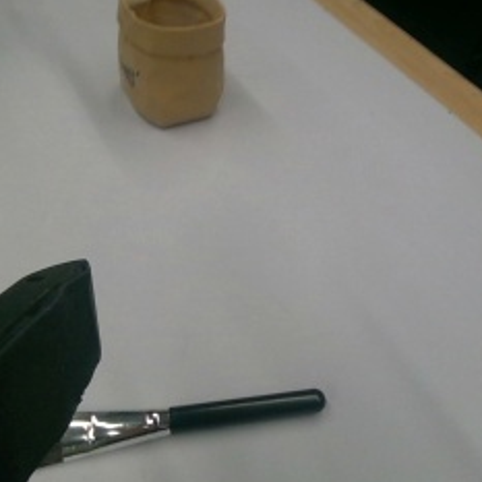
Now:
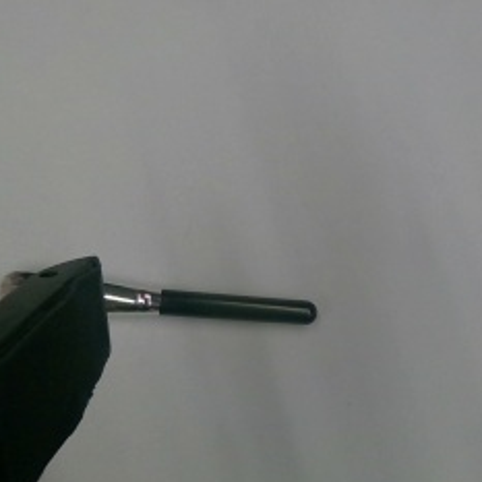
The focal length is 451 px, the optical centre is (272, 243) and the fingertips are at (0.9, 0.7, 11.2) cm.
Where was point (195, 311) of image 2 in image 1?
[205, 422]
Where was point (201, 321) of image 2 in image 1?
[212, 433]
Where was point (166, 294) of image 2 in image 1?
[174, 410]
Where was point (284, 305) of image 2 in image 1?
[293, 396]
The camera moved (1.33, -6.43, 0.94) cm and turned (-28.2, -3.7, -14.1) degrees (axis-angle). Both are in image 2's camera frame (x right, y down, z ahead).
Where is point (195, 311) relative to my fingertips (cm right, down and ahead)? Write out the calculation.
Same point in image 1: (205, 422)
Lens distortion: small
Corrected for the turn = (205, 422) rotated by (28.2, 3.7, 14.1) degrees = (226, 176)
Parallax in y = 176 - 311 = -135 px
Pixels from centre = 176 - 243 = -67 px
Depth = (focal length · move down - pixels from centre · move ahead) / parallax = (451 · (-6.43) - (-67) · 0.94) / (-135) = (-2899.93 - (-62.98)) / (-135) = -2836.95 / (-135) = 21.0 cm
Right of the camera = (x - centre x) · depth / focal length = (195 - 272) · 21.0 / 451 = -3.6 cm
Down from the camera = (y - centre y) · depth / focal length = (311 - 243) · 21.0 / 451 = 3.2 cm
From the fingertips = (right, down, depth) - fingertips = (-3.6, 3.2, 21.0) - (0.9, 0.7, 11.2) = (-4.5, 2.5, 9.8) cm
Is that point where the fingertips would close? no
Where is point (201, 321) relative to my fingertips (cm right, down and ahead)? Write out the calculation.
Same point in image 1: (212, 433)
Lens distortion: small
Corrected for the turn = (212, 433) rotated by (28.2, 3.7, 14.1) degrees = (230, 187)
Parallax in y = 187 - 321 = -134 px
Pixels from centre = 187 - 243 = -56 px
Depth = (focal length · move down - pixels from centre · move ahead) / parallax = (451 · (-6.43) - (-56) · 0.94) / (-134) = (-2899.93 - (-52.64)) / (-134) = -2847.29 / (-134) = 21.2 cm
Right of the camera = (x - centre x) · depth / focal length = (201 - 272) · 21.2 / 451 = -3.3 cm
Down from the camera = (y - centre y) · depth / focal length = (321 - 243) · 21.2 / 451 = 3.7 cm
From the fingertips = (right, down, depth) - fingertips = (-3.3, 3.7, 21.2) - (0.9, 0.7, 11.2) = (-4.2, 3.0, 10.0) cm
Is that point where the fingertips would close? no
